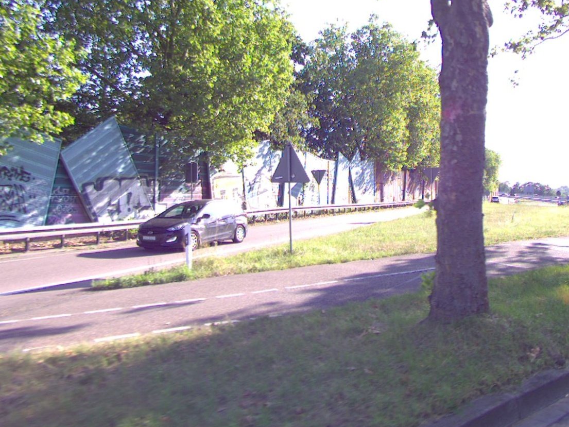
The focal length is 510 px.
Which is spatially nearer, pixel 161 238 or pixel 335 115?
pixel 161 238

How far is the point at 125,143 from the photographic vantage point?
2041 centimetres

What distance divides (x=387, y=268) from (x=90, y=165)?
12.7m

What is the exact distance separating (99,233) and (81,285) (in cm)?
924

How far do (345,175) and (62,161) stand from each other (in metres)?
28.0

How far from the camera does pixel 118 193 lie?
20.2 metres

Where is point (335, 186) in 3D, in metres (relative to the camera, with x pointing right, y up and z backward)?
(4.23, 2.08, -41.21)

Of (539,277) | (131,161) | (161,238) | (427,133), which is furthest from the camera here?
(427,133)

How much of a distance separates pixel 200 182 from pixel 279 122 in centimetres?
788

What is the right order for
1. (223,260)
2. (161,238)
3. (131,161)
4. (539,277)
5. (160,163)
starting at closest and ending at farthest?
(539,277) < (223,260) < (161,238) < (131,161) < (160,163)

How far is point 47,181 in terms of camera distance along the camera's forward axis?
57.2 ft

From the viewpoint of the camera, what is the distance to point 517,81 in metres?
16.0

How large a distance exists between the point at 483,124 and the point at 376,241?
39.4 ft

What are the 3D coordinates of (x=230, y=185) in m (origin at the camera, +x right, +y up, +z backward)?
(-2.80, 1.46, -27.24)

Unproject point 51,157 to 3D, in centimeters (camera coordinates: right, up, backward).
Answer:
(-774, 180, -1748)

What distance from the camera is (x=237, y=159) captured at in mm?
27565

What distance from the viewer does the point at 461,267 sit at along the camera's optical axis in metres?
10.9

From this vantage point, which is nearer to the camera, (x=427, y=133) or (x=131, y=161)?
(x=131, y=161)

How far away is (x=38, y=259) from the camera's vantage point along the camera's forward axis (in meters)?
13.5

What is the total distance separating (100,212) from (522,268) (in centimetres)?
1483

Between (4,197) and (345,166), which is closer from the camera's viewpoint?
(4,197)

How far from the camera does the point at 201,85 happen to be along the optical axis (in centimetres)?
2011

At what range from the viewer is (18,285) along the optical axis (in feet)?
32.0
